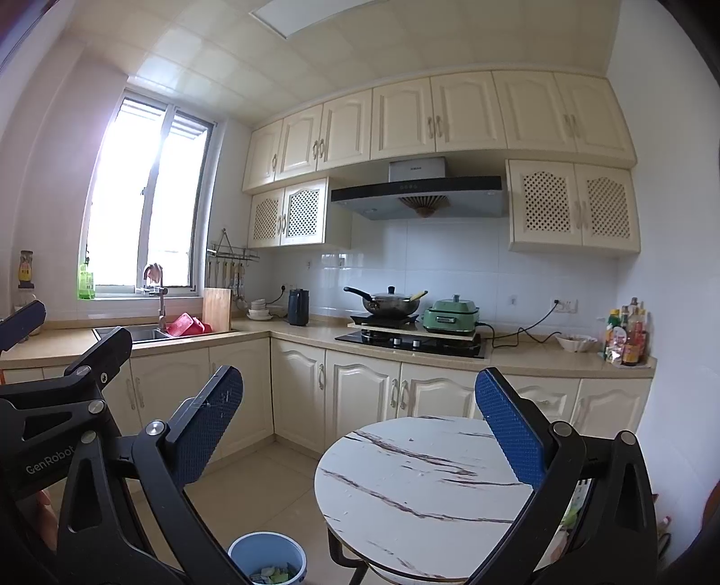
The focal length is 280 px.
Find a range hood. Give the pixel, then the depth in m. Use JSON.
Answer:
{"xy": [419, 196], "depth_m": 1.249}

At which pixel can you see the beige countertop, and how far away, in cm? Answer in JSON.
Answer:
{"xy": [540, 360], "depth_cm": 97.2}

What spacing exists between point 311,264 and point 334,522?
1860 millimetres

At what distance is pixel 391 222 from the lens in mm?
1782

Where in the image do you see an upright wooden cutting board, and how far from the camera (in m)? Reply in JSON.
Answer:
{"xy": [216, 308], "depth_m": 1.439}

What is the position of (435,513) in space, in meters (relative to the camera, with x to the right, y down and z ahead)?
(0.132, 0.374, 0.341)

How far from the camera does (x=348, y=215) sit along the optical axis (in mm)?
1863

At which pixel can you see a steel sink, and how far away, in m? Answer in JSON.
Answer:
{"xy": [135, 334], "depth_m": 1.118}

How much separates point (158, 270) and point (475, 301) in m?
1.802

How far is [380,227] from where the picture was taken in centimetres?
181.7

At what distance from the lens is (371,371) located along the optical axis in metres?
1.221

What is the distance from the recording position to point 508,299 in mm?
1419

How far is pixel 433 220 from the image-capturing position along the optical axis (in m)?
1.646

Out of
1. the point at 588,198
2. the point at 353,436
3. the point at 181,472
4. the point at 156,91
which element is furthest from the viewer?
the point at 156,91

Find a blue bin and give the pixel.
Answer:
(268, 558)

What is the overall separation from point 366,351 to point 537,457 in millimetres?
1190

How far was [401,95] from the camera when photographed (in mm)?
1305

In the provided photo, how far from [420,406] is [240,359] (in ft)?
2.990

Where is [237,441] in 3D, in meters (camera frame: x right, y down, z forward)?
(-0.663, 0.842, 1.281)

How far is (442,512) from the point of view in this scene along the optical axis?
0.339 meters

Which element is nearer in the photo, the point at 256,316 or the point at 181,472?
the point at 181,472

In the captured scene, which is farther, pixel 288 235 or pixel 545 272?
pixel 288 235

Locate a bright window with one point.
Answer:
(144,207)
